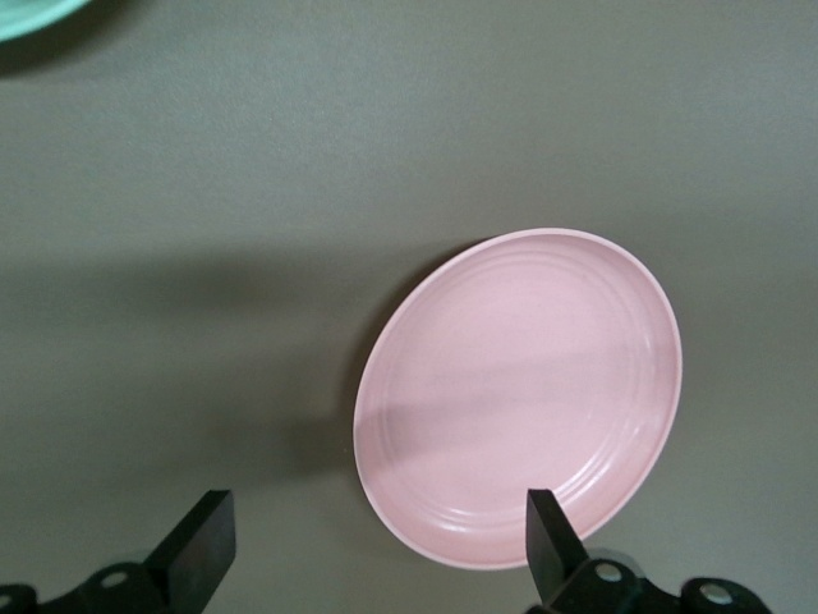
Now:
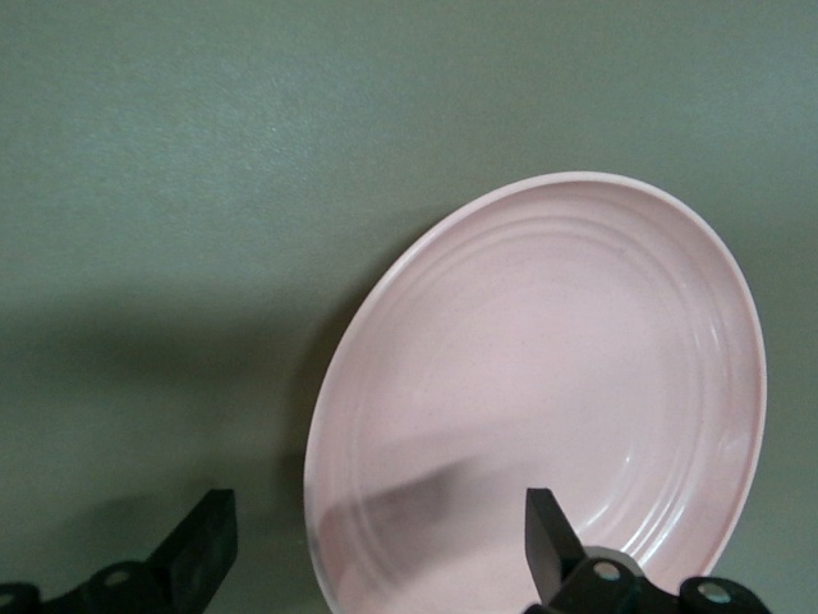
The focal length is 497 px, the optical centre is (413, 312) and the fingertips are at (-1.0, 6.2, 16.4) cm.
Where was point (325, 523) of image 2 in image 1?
[363, 422]
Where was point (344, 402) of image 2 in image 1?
[387, 355]
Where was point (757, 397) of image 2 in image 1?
[673, 389]
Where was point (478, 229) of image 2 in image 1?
[485, 257]
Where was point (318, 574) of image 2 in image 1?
[355, 452]
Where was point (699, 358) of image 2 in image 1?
[636, 357]
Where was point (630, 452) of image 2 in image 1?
[579, 417]
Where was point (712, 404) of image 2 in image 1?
[642, 390]
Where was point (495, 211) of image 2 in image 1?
[495, 248]
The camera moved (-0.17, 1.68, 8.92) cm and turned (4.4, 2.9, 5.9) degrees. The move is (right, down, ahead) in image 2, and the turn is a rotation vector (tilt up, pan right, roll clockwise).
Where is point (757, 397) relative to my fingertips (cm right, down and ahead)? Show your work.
Match in image 1: (673, 389)
Lens distortion: small
With the camera's turn undone = (673, 389) rotated by (-4.4, -2.9, -5.9) degrees = (653, 400)
Parallax in x = 653 - 757 = -104 px
Pixels from centre = 653 - 413 = 240 px
Depth = (focal length * move right - pixels from centre * move ahead) / parallax = (497 * (-0.17) - 240 * 8.92) / (-104) = (-84.49 - 2140.8) / (-104) = -2225.29 / (-104) = 21.4 cm
Right of the camera ~ 15.0 cm
Down from the camera ~ 3.7 cm
From the fingertips = (right, down, depth) - fingertips = (15.0, 3.7, 21.4) - (-1.0, 6.2, 16.4) = (16.0, -2.5, 5.0) cm
Would the fingertips close on that exact spot? no
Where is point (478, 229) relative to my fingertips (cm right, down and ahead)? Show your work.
Match in image 1: (485, 257)
Lens distortion: small
With the camera's turn undone = (485, 257) rotated by (-4.4, -2.9, -5.9) degrees = (455, 290)
Parallax in y = 290 - 229 = 61 px
Pixels from centre = 290 - 312 = -22 px
Depth = (focal length * move down - pixels from centre * move ahead) / parallax = (497 * 1.68 - (-22) * 8.92) / 61 = (834.96 - (-196.24)) / 61 = 1031.2 / 61 = 16.9 cm
Right of the camera = (x - centre x) * depth / focal length = (478 - 413) * 16.9 / 497 = 2.2 cm
Down from the camera = (y - centre y) * depth / focal length = (229 - 312) * 16.9 / 497 = -2.8 cm
From the fingertips = (right, down, depth) - fingertips = (2.2, -2.8, 16.9) - (-1.0, 6.2, 16.4) = (3.2, -9.0, 0.5) cm
Would the fingertips close on that exact spot? no
